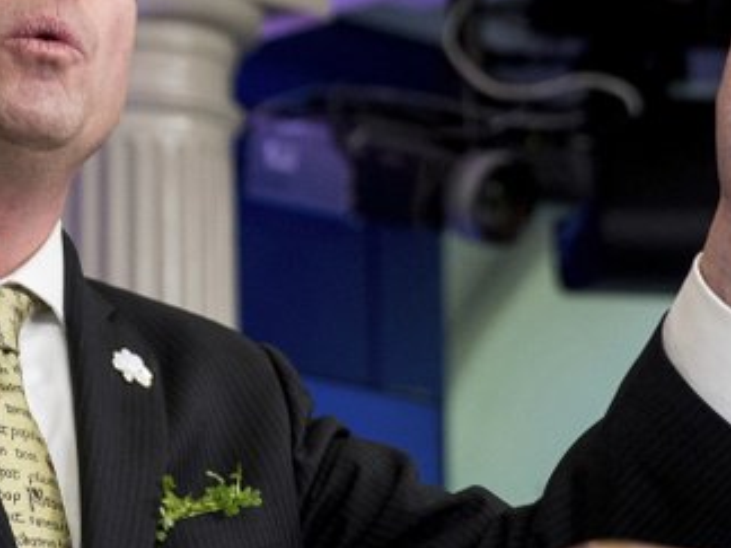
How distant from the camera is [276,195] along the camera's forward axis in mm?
5909

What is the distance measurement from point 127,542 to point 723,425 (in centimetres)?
36

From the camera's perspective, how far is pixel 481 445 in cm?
740

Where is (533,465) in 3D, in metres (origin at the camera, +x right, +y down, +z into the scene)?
(0.44, 0.51, 7.44)

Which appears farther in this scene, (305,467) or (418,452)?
(418,452)

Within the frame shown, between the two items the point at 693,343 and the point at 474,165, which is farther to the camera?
the point at 474,165

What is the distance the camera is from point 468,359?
741cm

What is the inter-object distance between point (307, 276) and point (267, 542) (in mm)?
4724

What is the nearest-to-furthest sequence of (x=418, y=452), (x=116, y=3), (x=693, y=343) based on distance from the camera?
(x=693, y=343) < (x=116, y=3) < (x=418, y=452)

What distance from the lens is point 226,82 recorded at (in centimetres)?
482

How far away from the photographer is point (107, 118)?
6.26ft

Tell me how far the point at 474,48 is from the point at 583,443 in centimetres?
436

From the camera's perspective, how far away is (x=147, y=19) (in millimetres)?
4722

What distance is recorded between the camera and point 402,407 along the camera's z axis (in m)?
4.27

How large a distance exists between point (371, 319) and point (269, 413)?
4.78 meters

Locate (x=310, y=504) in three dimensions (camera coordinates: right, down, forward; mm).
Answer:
(-37, 153, 1861)

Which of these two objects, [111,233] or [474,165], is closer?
[111,233]

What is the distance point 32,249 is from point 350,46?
496cm

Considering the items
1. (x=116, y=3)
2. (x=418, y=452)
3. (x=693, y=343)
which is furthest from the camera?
(x=418, y=452)

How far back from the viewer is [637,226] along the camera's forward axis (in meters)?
5.35

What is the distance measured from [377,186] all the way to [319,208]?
143 mm

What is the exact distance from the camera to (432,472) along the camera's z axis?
4374 mm

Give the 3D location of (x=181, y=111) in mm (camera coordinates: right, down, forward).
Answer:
(-308, -273, 4703)
